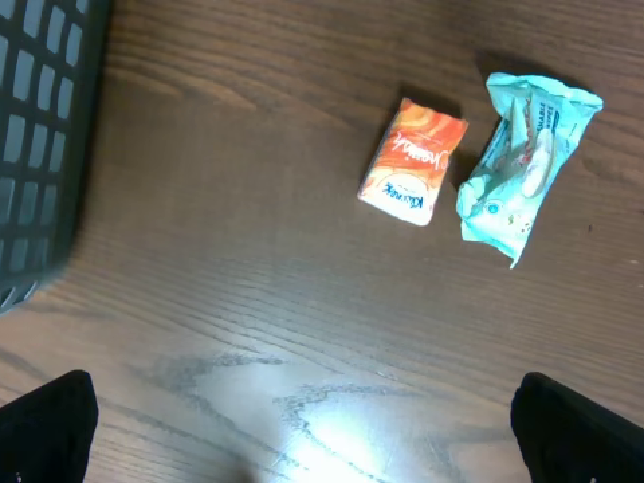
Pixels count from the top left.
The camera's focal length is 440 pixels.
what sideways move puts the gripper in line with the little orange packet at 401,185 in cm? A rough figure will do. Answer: Right by 7 centimeters
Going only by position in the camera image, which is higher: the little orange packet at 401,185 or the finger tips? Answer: The little orange packet at 401,185
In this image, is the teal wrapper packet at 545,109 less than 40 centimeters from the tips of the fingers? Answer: Yep
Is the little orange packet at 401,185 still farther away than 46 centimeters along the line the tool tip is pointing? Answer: Nope
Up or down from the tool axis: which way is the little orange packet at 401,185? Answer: Down
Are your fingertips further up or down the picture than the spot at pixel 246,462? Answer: Up
